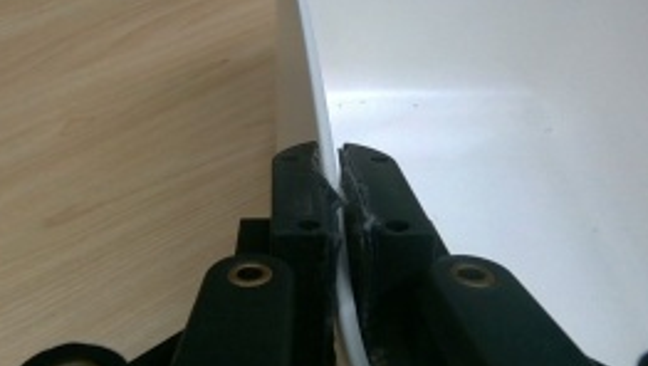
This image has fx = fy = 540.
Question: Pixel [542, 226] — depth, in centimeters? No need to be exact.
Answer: 26 cm

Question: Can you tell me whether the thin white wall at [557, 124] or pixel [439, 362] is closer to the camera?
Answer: pixel [439, 362]

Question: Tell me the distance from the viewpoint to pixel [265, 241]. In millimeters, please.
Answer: 89 mm

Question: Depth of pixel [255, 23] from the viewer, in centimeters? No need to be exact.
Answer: 37 cm

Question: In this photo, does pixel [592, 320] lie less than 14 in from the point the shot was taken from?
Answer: yep

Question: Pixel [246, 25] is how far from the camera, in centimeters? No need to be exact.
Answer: 37 cm

